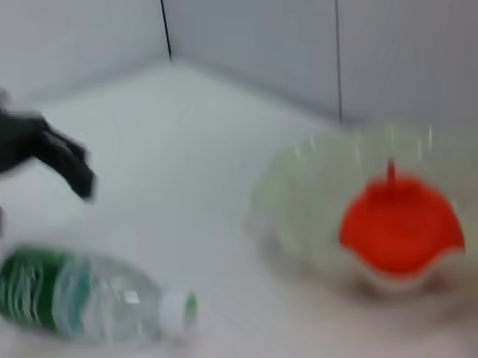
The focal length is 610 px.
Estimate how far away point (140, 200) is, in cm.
65.0
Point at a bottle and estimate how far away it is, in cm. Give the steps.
Position in the image: (83, 297)
Opposite edges: (78, 340), (91, 255)
Apparent size = √((91 - 78)² + (340 - 255)²) = 86 px
Actual size ≈ 6.2 cm
Distance from the camera = focal length × actual size / apparent size = 610 × 6.2 / 86 = 44.0 cm
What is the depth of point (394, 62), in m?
0.64
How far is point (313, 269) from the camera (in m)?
0.51
